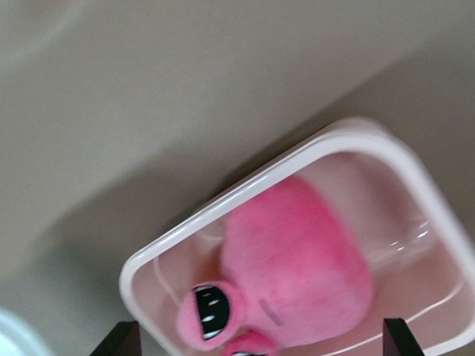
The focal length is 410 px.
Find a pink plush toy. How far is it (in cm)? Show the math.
Location: (295, 287)
Edges: (180, 335), (350, 234)
Apparent size = √((350 − 180)² + (335 − 234)²) = 198 px
Physical size ≈ 18.9 cm
Distance from the camera = focal length × physical size ÷ apparent size = 410 × 18.9 ÷ 198 = 39.1 cm
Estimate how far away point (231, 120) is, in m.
0.47
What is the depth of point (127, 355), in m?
0.14
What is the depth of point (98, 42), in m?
0.46
